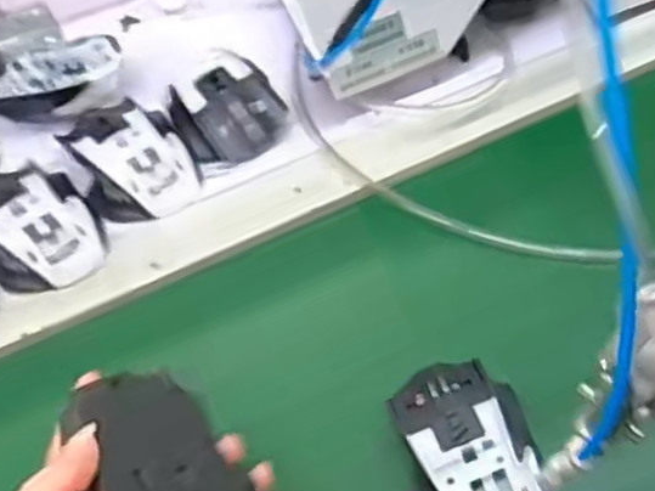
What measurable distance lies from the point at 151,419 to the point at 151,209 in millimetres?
251

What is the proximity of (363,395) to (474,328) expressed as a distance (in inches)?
4.34

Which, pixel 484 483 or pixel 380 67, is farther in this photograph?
pixel 380 67

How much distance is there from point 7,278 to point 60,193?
6.5 centimetres

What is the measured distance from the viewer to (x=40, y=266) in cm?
60.1

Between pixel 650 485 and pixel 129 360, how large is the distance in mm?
411

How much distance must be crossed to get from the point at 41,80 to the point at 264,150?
19.2cm

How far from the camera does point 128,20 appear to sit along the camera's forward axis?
770 millimetres

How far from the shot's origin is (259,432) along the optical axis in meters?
0.718

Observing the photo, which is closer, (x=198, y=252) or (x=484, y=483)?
(x=484, y=483)

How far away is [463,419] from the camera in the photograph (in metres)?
0.450

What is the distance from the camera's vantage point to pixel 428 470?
0.440m

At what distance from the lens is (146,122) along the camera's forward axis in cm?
64.3

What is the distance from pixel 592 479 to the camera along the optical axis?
49.9 centimetres

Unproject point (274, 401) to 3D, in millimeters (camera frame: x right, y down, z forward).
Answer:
(-41, 131, 722)

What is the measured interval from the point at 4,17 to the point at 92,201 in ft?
0.726

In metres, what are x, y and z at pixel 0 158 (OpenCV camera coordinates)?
(-0.231, -0.061, 0.696)

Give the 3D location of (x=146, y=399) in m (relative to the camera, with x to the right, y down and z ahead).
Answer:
(-0.079, 0.071, 0.408)

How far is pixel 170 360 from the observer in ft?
2.323

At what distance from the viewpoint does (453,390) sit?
1.542 ft
